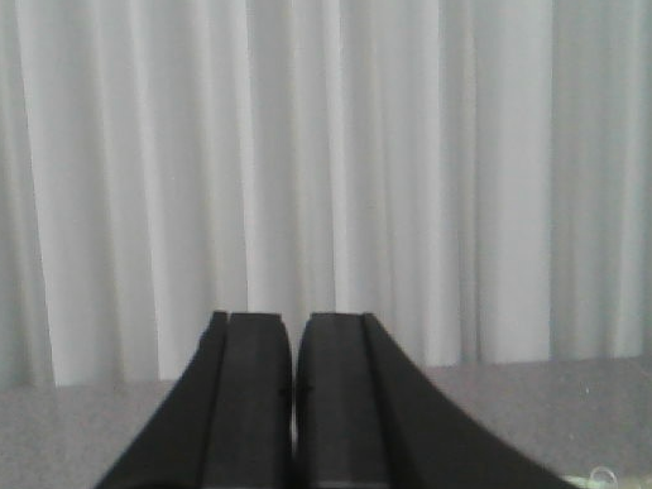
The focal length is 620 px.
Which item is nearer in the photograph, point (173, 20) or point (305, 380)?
point (305, 380)

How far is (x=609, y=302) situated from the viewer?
0.917 metres

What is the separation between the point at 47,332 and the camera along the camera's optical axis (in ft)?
2.948

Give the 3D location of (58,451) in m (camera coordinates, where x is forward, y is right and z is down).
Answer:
(0.727, -0.311, 0.241)

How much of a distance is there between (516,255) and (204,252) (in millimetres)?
442

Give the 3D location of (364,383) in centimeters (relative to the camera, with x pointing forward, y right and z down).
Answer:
(9.7, 0.6, 2.1)

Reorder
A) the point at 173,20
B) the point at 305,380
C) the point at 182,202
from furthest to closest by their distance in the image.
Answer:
the point at 182,202 → the point at 173,20 → the point at 305,380

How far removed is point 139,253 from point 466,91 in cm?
50.7

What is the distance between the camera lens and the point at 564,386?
33.04 inches

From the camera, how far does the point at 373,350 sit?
0.335 feet

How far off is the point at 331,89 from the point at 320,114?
0.037 m

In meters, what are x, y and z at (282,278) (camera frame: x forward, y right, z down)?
(0.889, -0.063, 0.049)

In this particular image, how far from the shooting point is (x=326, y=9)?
31.45 inches

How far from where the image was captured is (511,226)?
2.899 ft

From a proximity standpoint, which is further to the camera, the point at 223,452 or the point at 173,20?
the point at 173,20

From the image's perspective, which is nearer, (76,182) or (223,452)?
(223,452)

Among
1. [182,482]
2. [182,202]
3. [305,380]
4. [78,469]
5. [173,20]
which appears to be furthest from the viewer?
[182,202]

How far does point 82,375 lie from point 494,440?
0.925 meters

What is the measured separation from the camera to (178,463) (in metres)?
0.074

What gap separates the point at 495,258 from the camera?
2.966ft

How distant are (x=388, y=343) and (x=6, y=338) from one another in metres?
0.929

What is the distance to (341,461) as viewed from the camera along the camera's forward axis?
0.080 m

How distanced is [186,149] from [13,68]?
25.0cm
